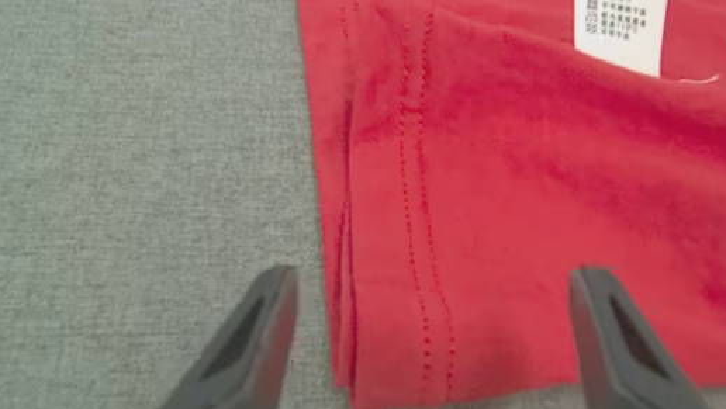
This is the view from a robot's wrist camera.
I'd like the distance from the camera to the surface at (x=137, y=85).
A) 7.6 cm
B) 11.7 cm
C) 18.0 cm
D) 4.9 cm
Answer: C
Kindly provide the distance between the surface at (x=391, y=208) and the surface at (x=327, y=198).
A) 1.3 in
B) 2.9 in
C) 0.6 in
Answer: C
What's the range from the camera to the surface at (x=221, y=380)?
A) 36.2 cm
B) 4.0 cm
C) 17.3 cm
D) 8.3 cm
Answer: D
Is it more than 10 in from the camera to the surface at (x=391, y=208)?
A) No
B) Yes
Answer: A
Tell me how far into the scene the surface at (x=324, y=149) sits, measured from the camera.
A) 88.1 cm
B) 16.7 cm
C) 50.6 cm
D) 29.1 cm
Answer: B
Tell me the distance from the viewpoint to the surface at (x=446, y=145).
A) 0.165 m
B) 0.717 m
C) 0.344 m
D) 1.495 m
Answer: A
